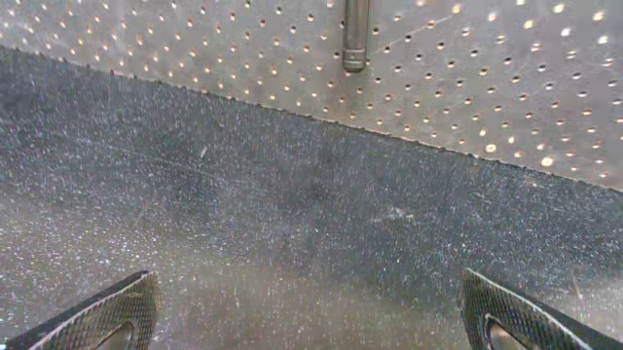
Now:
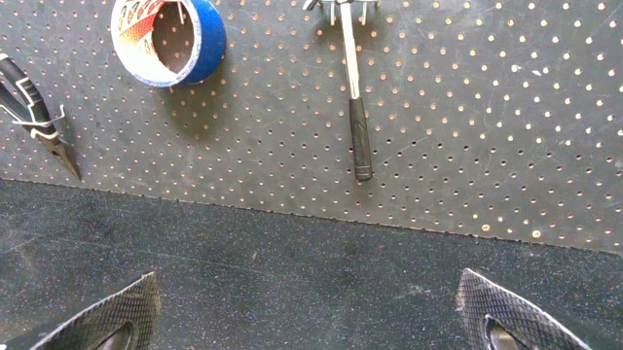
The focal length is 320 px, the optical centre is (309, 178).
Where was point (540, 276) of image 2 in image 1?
[540, 211]
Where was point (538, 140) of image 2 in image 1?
[603, 39]
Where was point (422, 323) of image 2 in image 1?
[398, 253]
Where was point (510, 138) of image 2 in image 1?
[566, 31]
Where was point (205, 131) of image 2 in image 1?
out of view
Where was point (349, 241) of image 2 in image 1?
[325, 146]
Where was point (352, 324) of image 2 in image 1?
[314, 248]
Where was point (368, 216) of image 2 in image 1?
[352, 118]
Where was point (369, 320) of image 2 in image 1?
[334, 245]
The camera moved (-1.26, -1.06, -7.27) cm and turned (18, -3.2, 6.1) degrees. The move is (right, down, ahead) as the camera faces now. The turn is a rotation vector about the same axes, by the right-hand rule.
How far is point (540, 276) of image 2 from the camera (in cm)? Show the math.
In image 1: (540, 211)
Lens distortion: small
Corrected for the turn = (540, 211) rotated by (-18, 3.2, -6.1) degrees = (596, 293)
Parallax in x = 596 - 540 = 56 px
Pixels from centre = 596 - 309 = 287 px
Depth = (focal length × move right - pixels from centre × move ahead) / parallax = (320 × (-1.26) - 287 × (-7.27)) / 56 = (-403.2 - (-2086.49)) / 56 = 1683.29 / 56 = 30.1 cm
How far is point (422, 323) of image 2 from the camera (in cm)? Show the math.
In image 1: (398, 253)
Lens distortion: small
Corrected for the turn = (398, 253) rotated by (-18, 3.2, -6.1) degrees = (446, 361)
Parallax in y = 361 - 323 = 38 px
Pixels from centre = 361 - 178 = 183 px
Depth = (focal length × move down - pixels from centre × move ahead) / parallax = (320 × (-1.06) - 183 × (-7.27)) / 38 = (-339.2 - (-1330.41)) / 38 = 991.21 / 38 = 26.1 cm
